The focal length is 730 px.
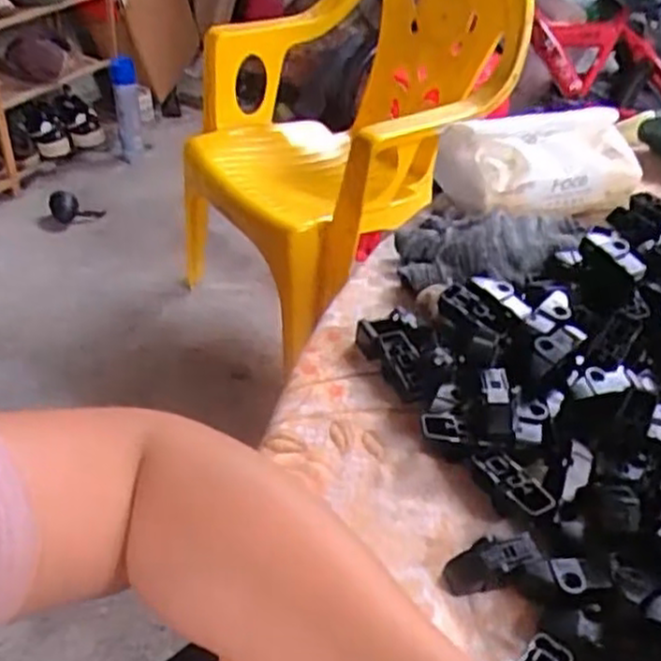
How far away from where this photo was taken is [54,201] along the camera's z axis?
167.9cm

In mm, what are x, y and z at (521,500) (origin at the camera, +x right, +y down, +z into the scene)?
(92, 82, 348)

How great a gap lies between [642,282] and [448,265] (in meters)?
0.121

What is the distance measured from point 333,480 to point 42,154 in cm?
166.7

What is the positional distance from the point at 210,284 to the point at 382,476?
135.1 cm

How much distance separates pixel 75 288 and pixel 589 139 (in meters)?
1.342

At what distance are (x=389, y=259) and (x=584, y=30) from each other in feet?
5.677

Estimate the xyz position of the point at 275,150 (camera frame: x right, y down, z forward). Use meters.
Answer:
(-0.105, -0.347, 1.430)

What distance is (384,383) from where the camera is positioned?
431mm

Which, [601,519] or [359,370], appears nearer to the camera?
[601,519]

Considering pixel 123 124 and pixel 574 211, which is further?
pixel 123 124

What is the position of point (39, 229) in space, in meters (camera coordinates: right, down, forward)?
(-0.675, -0.233, 1.720)

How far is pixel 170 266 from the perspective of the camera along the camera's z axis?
1.682m

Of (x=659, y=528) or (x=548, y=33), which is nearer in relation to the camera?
(x=659, y=528)

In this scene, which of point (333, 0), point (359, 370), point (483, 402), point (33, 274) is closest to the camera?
point (483, 402)

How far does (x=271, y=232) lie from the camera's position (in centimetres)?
124.9

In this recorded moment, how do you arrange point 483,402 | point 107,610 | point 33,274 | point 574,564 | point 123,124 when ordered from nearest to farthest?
point 574,564 → point 483,402 → point 107,610 → point 33,274 → point 123,124

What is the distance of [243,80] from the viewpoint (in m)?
2.097

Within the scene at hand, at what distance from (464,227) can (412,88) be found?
1.124 meters

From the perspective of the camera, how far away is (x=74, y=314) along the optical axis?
1.648 m

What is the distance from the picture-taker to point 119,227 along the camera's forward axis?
174.4cm

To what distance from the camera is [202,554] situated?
283 mm

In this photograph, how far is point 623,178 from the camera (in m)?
0.583
